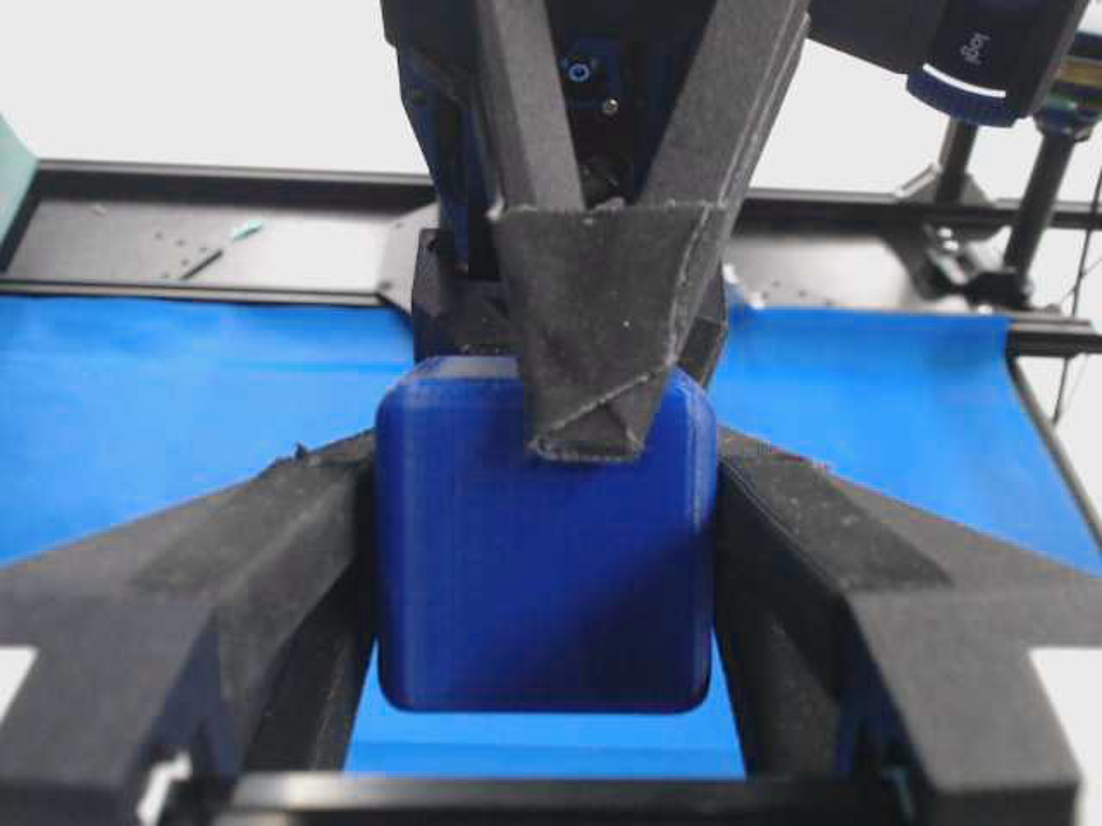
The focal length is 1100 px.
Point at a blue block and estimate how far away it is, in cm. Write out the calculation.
Location: (544, 585)
Edge pixels: (380, 533), (712, 537)
Span in the image = √((712 - 380)² + (537 - 533)²) = 332 px
Actual span ≈ 4.2 cm
Depth = focal length × actual span / span in the image = 1100 × 4.2 / 332 = 13.9 cm
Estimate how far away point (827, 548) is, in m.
0.11
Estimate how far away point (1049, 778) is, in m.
0.07
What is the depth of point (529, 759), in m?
0.47
